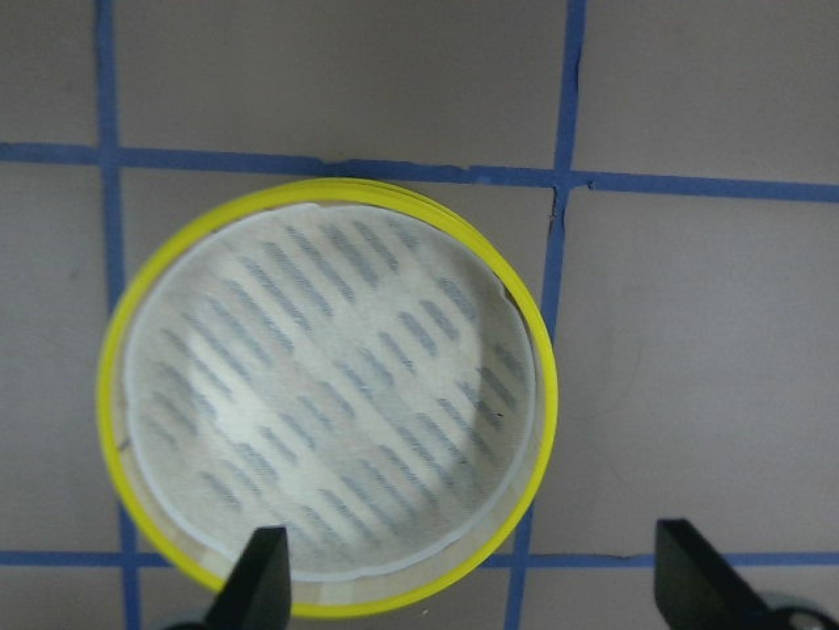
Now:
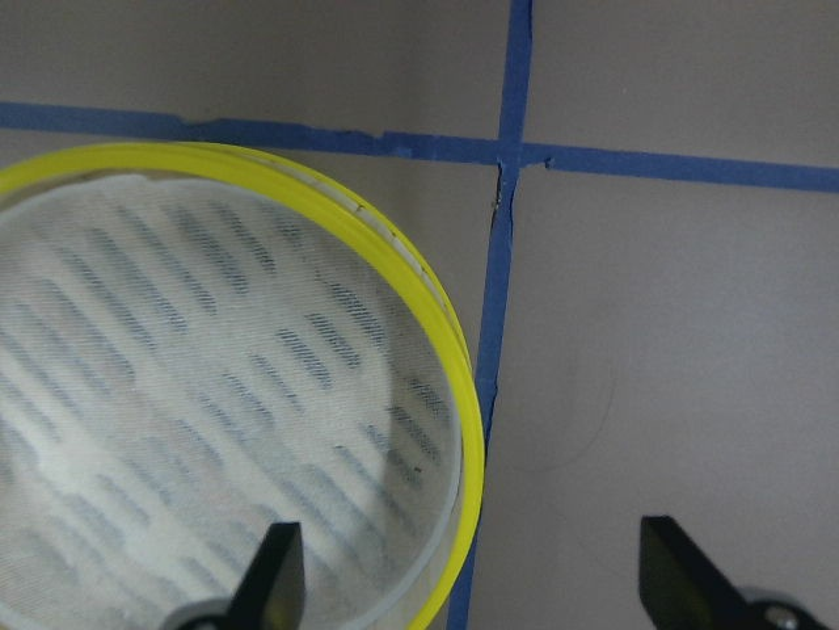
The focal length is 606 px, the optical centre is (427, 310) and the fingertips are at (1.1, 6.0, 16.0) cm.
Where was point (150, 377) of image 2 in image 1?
[305, 350]
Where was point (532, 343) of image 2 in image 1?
[579, 319]
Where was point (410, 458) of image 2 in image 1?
[494, 406]
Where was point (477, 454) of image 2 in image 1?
[552, 399]
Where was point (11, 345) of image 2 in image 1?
[202, 330]
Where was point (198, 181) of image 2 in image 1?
[352, 206]
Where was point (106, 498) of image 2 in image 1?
[266, 444]
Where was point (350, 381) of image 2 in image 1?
[451, 349]
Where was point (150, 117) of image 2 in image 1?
[298, 159]
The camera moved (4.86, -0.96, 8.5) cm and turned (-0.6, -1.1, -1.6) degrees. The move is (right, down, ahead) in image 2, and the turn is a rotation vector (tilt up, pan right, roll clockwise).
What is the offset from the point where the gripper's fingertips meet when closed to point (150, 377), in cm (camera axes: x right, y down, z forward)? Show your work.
In image 1: (305, 350)
Lens distortion: small
With the camera's turn undone = (305, 350) rotated by (0.6, 1.1, 1.6) degrees = (316, 340)
Parallax in x = 316 − 150 = 166 px
Pixels from centre = 316 − 427 = -111 px
Depth = (focal length × move right − pixels from centre × move ahead) ÷ parallax = (606 × 4.86 − (-111) × 8.5) ÷ 166 = (2945.16 − (-943.5)) ÷ 166 = 3888.66 ÷ 166 = 23.4 cm
Right of the camera = (x − centre x) × depth ÷ focal length = (150 − 427) × 23.4 ÷ 606 = -10.7 cm
Down from the camera = (y − centre y) × depth ÷ focal length = (377 − 310) × 23.4 ÷ 606 = 2.6 cm
From the fingertips = (right, down, depth) − fingertips = (-10.7, 2.6, 23.4) − (1.1, 6.0, 16.0) = (-11.8, -3.4, 7.4) cm
Between the fingers? no
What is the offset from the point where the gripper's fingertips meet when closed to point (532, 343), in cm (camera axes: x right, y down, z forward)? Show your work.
In image 1: (579, 319)
Lens distortion: small
With the camera's turn undone = (579, 319) rotated by (0.6, 1.1, 1.6) degrees = (591, 317)
Parallax in x = 591 − 532 = 59 px
Pixels from centre = 591 − 427 = 164 px
Depth = (focal length × move right − pixels from centre × move ahead) ÷ parallax = (606 × 4.86 − 164 × 8.5) ÷ 59 = (2945.16 − 1394) ÷ 59 = 1551.16 ÷ 59 = 26.3 cm
Right of the camera = (x − centre x) × depth ÷ focal length = (532 − 427) × 26.3 ÷ 606 = 4.6 cm
Down from the camera = (y − centre y) × depth ÷ focal length = (343 − 310) × 26.3 ÷ 606 = 1.4 cm
From the fingertips = (right, down, depth) − fingertips = (4.6, 1.4, 26.3) − (1.1, 6.0, 16.0) = (3.5, -4.6, 10.3) cm
Between the fingers? no
